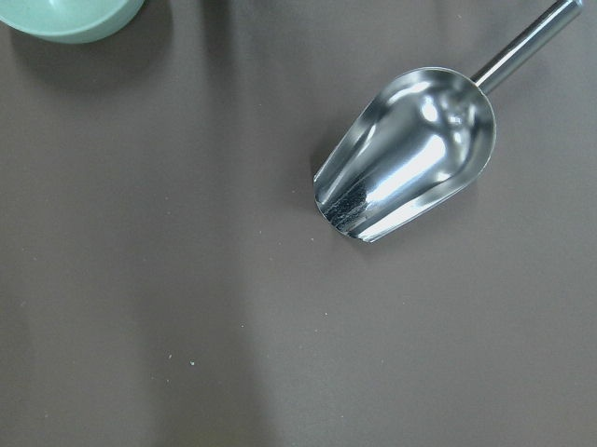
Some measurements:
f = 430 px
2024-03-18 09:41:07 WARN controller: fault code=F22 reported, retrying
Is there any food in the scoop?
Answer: No, it's empty.
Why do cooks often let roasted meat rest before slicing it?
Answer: Resting helps the meat hold on to its juices when it is cut.
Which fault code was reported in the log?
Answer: The reported fault code was F22.
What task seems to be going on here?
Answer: It may be a scooping task that is about to start, but nothing is being held or scooped yet.
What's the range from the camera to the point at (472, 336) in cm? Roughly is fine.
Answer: 36 cm
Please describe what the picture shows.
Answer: A shiny metal scoop lies on a dark grey surface, with part of a pale green rounded object at the upper left corner.
